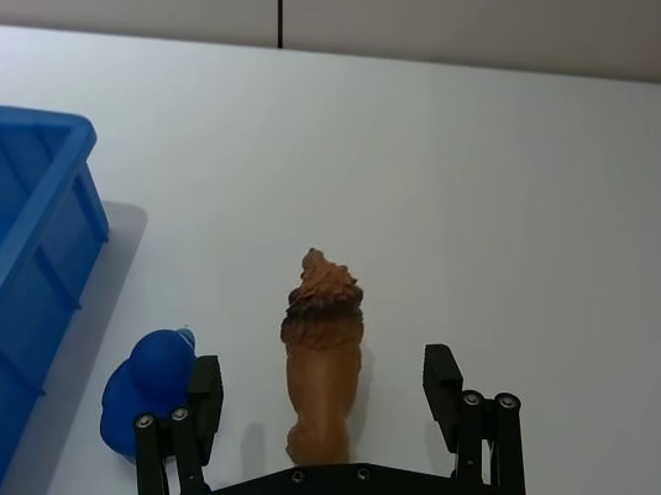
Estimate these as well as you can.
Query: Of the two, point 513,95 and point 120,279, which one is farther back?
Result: Point 513,95.
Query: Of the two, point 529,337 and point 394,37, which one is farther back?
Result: Point 394,37.
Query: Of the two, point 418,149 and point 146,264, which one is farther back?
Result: Point 418,149.
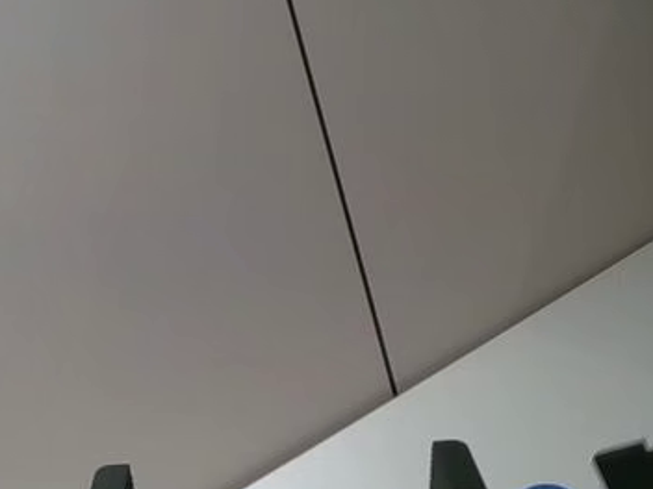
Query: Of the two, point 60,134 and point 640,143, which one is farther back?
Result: Point 640,143.
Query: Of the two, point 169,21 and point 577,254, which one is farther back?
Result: Point 577,254.
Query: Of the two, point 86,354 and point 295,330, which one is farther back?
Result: Point 295,330.
